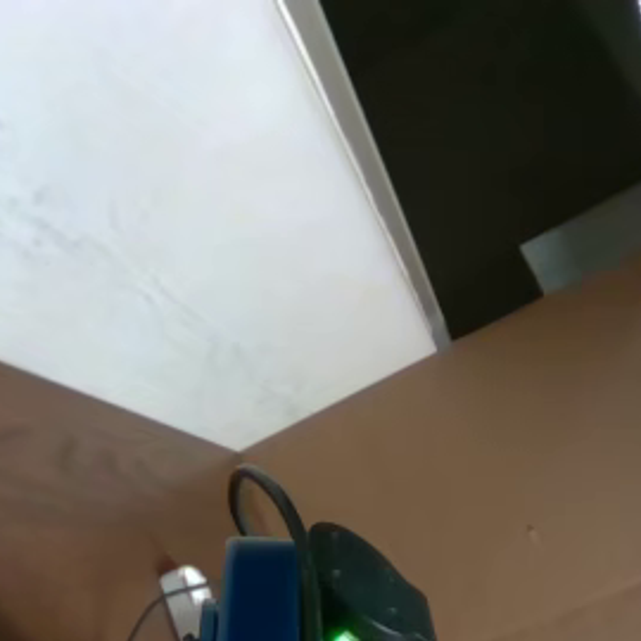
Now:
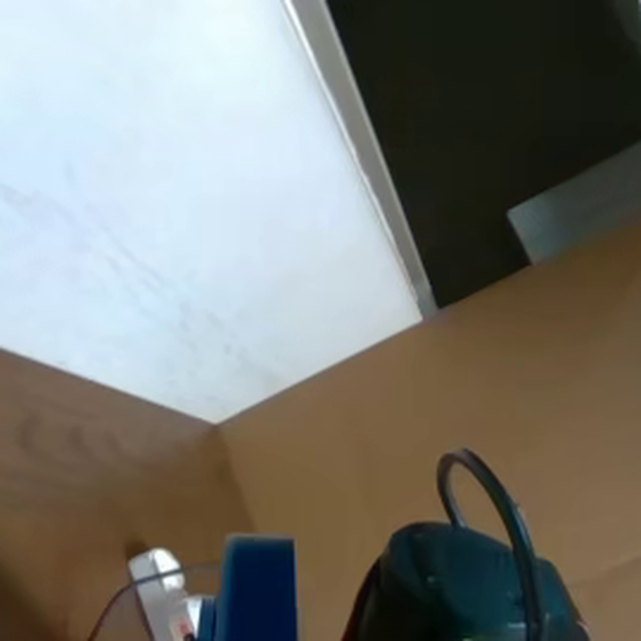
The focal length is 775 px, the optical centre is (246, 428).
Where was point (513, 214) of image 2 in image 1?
[526, 249]
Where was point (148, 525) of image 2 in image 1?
[177, 544]
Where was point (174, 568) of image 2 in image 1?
[200, 582]
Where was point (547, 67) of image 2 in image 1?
[549, 116]
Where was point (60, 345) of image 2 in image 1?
[97, 374]
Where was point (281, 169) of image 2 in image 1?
[304, 212]
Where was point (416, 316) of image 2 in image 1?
[430, 348]
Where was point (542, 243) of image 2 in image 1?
[554, 276]
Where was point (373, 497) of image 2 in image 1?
[391, 521]
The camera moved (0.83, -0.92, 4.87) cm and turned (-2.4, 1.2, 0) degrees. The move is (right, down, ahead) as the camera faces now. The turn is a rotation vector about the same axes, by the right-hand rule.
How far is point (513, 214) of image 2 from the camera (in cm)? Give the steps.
Match in image 1: (526, 249)
Lens distortion: small
Without the rotation = (526, 249) rotated by (2.4, -1.2, 0) degrees = (511, 216)
Disparity in x = 511 − 513 = -2 px, too small to triangulate
Estimated depth ≈ 96.5 cm
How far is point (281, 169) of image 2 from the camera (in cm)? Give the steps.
Match in image 1: (304, 212)
Lens distortion: small
Without the rotation = (304, 212) rotated by (2.4, -1.2, 0) degrees = (288, 177)
Disparity in y = 177 − 169 = 8 px, too small to triangulate
Estimated depth ≈ 61.8 cm
